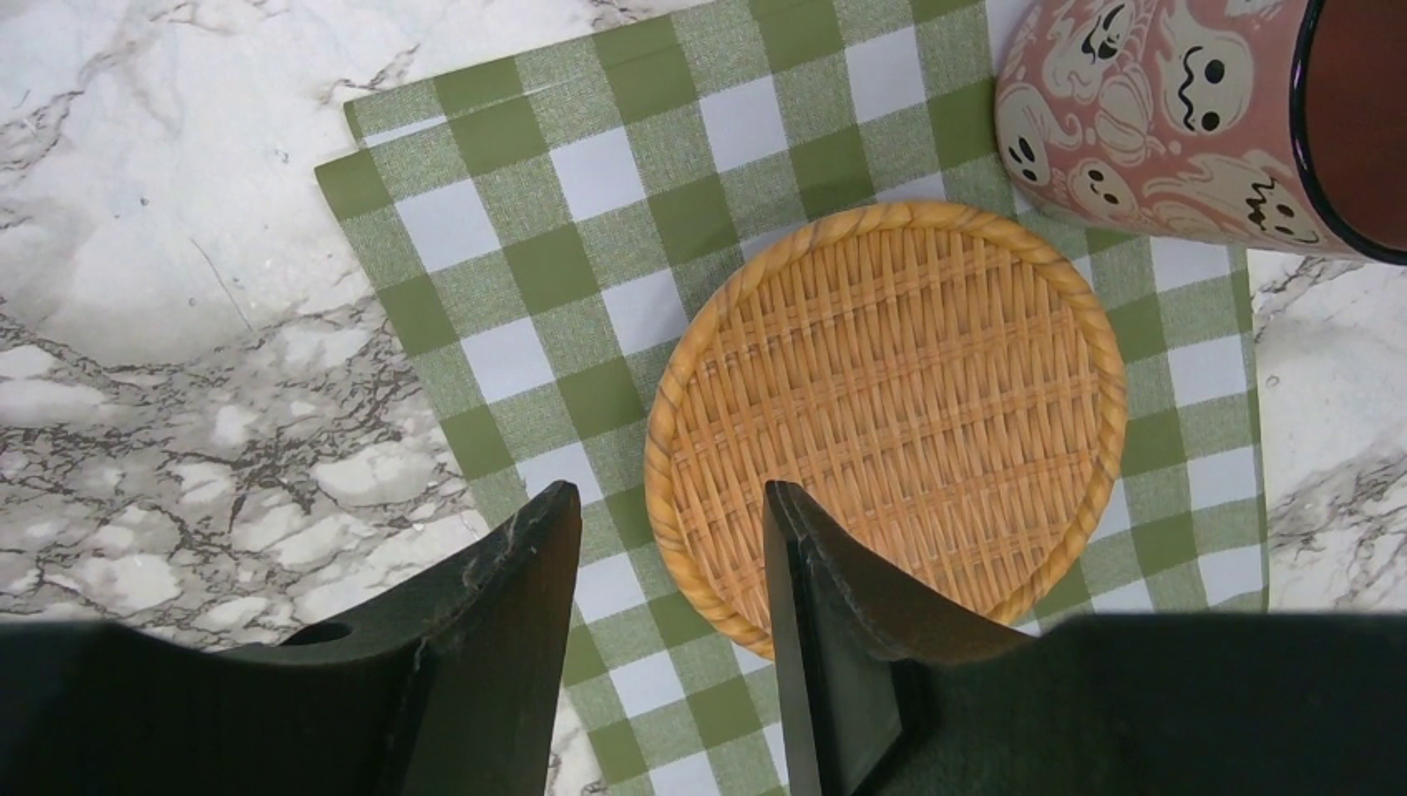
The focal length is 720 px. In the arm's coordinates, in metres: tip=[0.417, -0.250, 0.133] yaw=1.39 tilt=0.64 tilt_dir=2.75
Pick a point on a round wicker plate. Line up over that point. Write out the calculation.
Round wicker plate: at (896, 368)
Spot straight below the gripper: (638, 384)
Gap right in the image: about 0.091 m
Gap up in the image: about 0.006 m
Image right, in the arm's axes = (cos(yaw), sin(yaw)) = (cos(1.39), sin(1.39)) = (0.180, 0.984)
Image up, in the arm's axes = (-sin(yaw), cos(yaw)) = (-0.984, 0.180)
Move = gap right * image right + gap up * image up = 0.091 * (0.180, 0.984) + 0.006 * (-0.984, 0.180) = (0.010, 0.091) m
New position = tip + move = (0.417, -0.250) + (0.010, 0.091) = (0.427, -0.159) m
Distance to move = sqrt(0.010^2 + 0.091^2) = 0.092 m
Lined up before moving (within 0.02 m)? 0.092 >= 0.02, so no
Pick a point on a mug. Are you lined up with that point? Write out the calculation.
Mug: at (1203, 115)
Spot straight below the gripper: (638, 384)
Gap right in the image: about 0.123 m
Gap up in the image: about 0.080 m
Image right, in the arm's axes = (cos(yaw), sin(yaw)) = (cos(1.39), sin(1.39)) = (0.180, 0.984)
Image up, in the arm's axes = (-sin(yaw), cos(yaw)) = (-0.984, 0.180)
Move = gap right * image right + gap up * image up = 0.123 * (0.180, 0.984) + 0.080 * (-0.984, 0.180) = (-0.057, 0.135) m
New position = tip + move = (0.417, -0.250) + (-0.057, 0.135) = (0.360, -0.115) m
Distance to move = sqrt((-0.057)^2 + 0.135^2) = 0.147 m
Lined up (within 0.02 m)? 0.147 >= 0.02, so no
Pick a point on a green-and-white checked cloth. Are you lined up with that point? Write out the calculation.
Green-and-white checked cloth: at (578, 174)
Spot straight below the gripper: (638, 384)
Gap right in the image: about -0.018 m
Gap up in the image: about 0.071 m
Image right, in the arm's axes = (cos(yaw), sin(yaw)) = (cos(1.39), sin(1.39)) = (0.180, 0.984)
Image up, in the arm's axes = (-sin(yaw), cos(yaw)) = (-0.984, 0.180)
Move = gap right * image right + gap up * image up = -0.018 * (0.180, 0.984) + 0.071 * (-0.984, 0.180) = (-0.073, -0.005) m
New position = tip + move = (0.417, -0.250) + (-0.073, -0.005) = (0.344, -0.255) m
Distance to move = sqrt((-0.073)^2 + (-0.005)^2) = 0.073 m
Lined up (within 0.02 m)? 0.073 >= 0.02, so no
